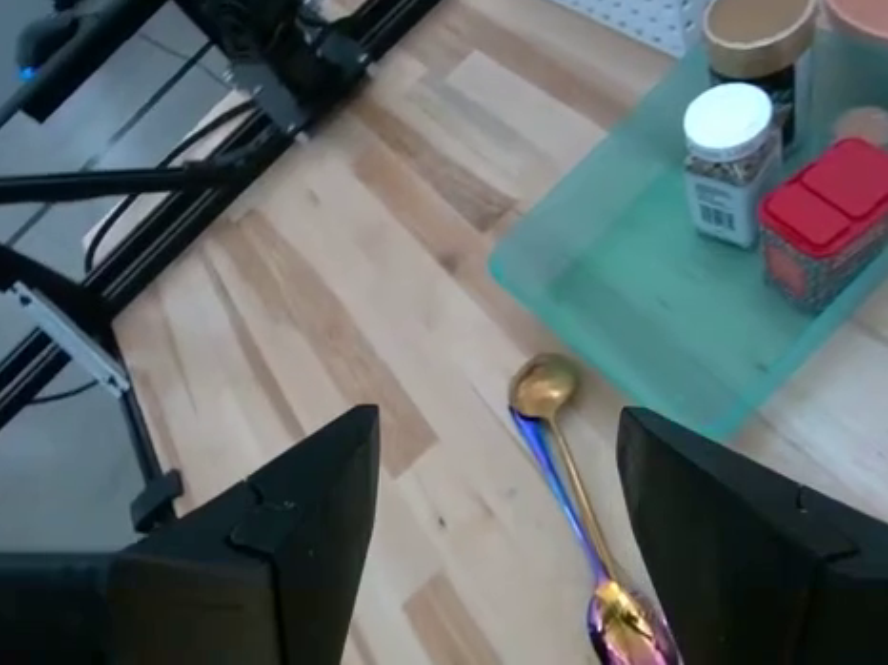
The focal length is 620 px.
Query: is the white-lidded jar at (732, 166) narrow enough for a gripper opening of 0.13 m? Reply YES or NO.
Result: YES.
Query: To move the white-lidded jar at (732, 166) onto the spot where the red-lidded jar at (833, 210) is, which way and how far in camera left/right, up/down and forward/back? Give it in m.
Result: right: 0.040, down: 0.029, back: 0.026
